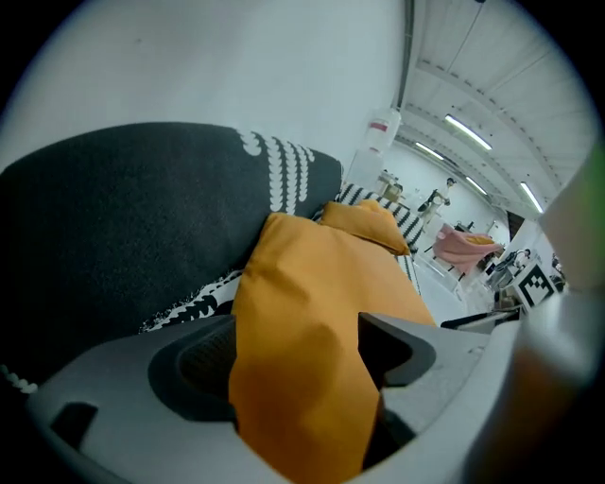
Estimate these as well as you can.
What's farther from the viewpoint: pixel (238, 167) or pixel (171, 245)?
pixel (238, 167)
Is pixel (294, 160) at a shallower depth than pixel (197, 213)?
no
distance camera pixel (326, 184)
[cm] A rough figure will do. Say it as you would aloud.
sixty-two centimetres
What's the range from the camera to pixel (197, 242)? [cm] A rough figure will do. Say it as you would aloud.
twenty-one centimetres
